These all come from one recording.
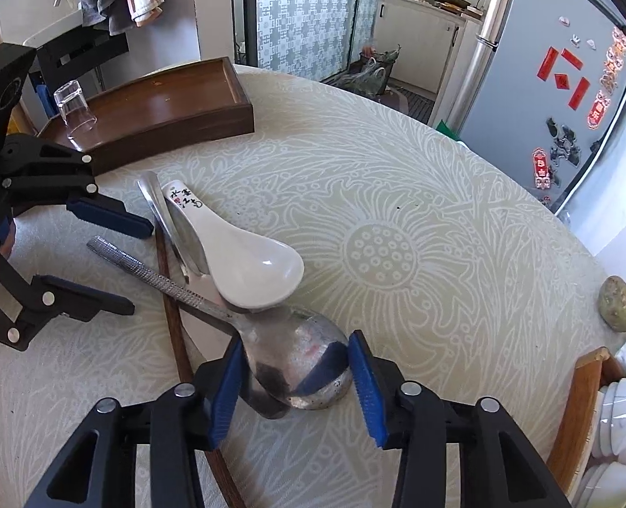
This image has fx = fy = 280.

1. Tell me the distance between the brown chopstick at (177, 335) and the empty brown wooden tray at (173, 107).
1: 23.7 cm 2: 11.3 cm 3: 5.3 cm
1
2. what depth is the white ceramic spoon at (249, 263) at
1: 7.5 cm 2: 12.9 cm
2
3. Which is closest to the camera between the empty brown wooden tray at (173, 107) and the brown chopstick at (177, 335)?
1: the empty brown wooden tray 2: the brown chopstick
2
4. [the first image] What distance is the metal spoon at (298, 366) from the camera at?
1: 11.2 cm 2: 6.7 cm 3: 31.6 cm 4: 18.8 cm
1
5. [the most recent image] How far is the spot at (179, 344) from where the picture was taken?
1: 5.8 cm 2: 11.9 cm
2
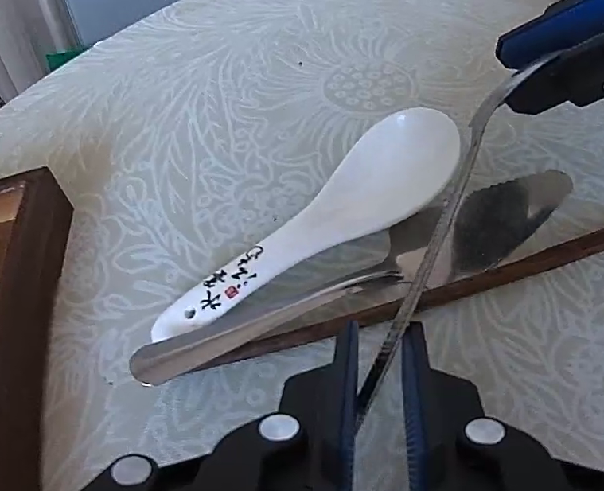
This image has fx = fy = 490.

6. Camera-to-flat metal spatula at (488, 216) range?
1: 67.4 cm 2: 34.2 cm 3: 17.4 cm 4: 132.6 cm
3
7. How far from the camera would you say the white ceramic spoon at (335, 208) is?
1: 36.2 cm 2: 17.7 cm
2
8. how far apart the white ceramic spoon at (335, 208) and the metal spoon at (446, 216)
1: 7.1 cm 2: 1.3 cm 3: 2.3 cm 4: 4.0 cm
4
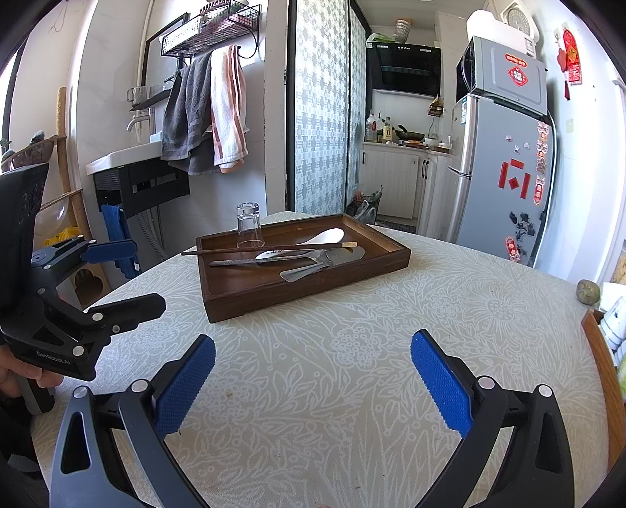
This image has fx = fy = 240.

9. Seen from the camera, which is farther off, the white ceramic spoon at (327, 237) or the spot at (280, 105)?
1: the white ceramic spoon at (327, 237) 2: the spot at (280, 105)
2
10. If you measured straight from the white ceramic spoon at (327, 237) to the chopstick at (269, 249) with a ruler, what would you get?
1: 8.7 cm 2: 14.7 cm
1
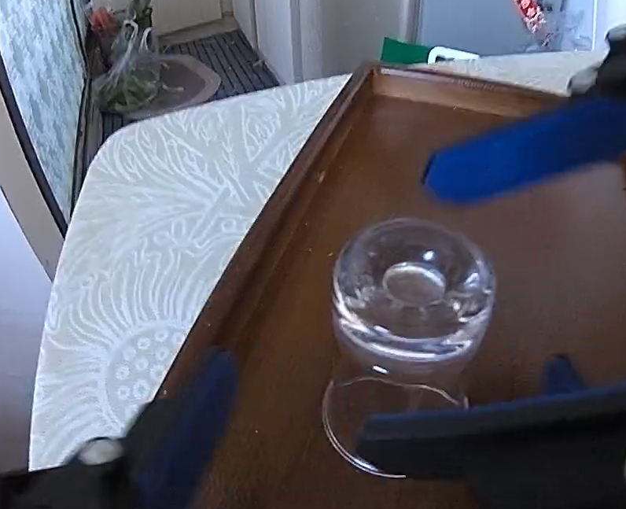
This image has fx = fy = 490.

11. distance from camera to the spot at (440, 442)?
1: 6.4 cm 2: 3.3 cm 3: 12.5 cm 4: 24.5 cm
1
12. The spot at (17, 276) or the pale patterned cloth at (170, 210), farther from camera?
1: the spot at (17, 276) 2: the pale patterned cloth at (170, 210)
1
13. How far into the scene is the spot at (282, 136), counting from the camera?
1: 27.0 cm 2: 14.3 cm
1
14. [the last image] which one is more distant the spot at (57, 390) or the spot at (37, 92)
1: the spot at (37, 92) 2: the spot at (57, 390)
1
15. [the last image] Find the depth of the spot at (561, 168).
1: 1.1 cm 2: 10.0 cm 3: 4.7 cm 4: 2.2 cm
2
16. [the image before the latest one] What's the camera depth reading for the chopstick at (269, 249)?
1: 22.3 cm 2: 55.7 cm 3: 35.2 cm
3
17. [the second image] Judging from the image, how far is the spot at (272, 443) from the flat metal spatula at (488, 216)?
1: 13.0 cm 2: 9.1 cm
1
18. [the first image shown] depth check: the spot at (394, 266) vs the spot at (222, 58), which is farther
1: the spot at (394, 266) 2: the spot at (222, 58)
2
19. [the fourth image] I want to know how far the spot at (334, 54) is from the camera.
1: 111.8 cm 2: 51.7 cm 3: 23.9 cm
1
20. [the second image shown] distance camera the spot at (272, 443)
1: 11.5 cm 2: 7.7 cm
2
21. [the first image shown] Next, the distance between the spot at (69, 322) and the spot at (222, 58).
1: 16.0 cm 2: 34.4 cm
2
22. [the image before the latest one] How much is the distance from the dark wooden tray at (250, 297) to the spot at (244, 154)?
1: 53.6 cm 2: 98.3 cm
1
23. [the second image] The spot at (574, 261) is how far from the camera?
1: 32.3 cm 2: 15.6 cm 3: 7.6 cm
2
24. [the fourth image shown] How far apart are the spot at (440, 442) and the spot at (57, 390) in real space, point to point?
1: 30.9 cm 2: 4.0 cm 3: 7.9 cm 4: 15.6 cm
4
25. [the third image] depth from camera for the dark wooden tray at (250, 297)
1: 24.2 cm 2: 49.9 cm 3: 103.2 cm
1
